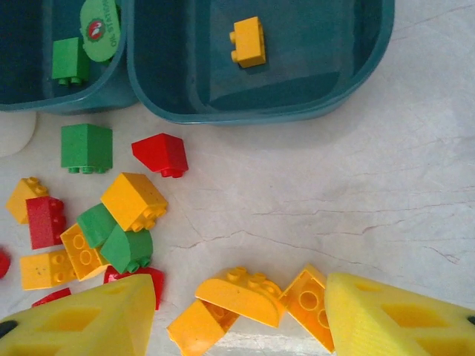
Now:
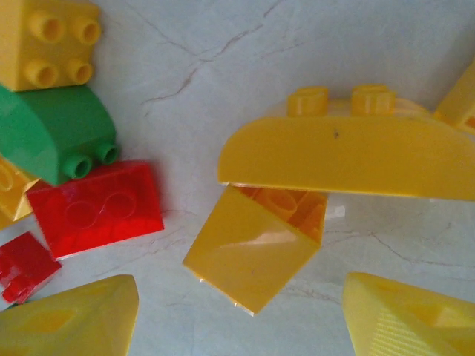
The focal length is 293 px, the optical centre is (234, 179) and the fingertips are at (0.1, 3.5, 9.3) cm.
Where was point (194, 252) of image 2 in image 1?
[174, 324]
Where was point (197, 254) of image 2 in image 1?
[175, 326]
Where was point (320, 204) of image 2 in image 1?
[234, 317]
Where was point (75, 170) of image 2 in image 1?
[133, 269]
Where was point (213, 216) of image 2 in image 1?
[185, 311]
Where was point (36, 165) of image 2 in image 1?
[114, 260]
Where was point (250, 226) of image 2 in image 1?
[201, 319]
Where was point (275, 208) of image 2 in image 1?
[214, 313]
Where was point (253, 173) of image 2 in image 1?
[208, 296]
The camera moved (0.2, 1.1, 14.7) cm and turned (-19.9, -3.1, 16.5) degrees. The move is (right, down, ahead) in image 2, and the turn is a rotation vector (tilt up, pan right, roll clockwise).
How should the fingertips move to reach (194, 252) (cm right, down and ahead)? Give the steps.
Match in image 1: (174, 324)
Lens distortion: small, but the shift is too small to rely on once the turn is undone
Estimated depth ≈ 9.7 cm
Right of the camera = (x − centre x) × depth / focal length = (194 − 234) × 9.7 / 293 = -1.3 cm
Down from the camera = (y − centre y) × depth / focal length = (252 − 179) × 9.7 / 293 = 2.4 cm
Offset = (right, down, depth) − fingertips = (-1.3, 2.4, 9.7) − (0.1, 3.5, 9.3) = (-1.4, -1.1, 0.4) cm
Between the fingers? maybe
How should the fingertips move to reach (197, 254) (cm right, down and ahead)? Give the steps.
Match in image 1: (175, 326)
Lens distortion: small, but the shift is too small to rely on once the turn is undone
Estimated depth ≈ 9.7 cm
Right of the camera = (x − centre x) × depth / focal length = (197 − 234) × 9.7 / 293 = -1.2 cm
Down from the camera = (y − centre y) × depth / focal length = (254 − 179) × 9.7 / 293 = 2.5 cm
Offset = (right, down, depth) − fingertips = (-1.2, 2.5, 9.7) − (0.1, 3.5, 9.3) = (-1.3, -1.0, 0.4) cm
Between the fingers? maybe
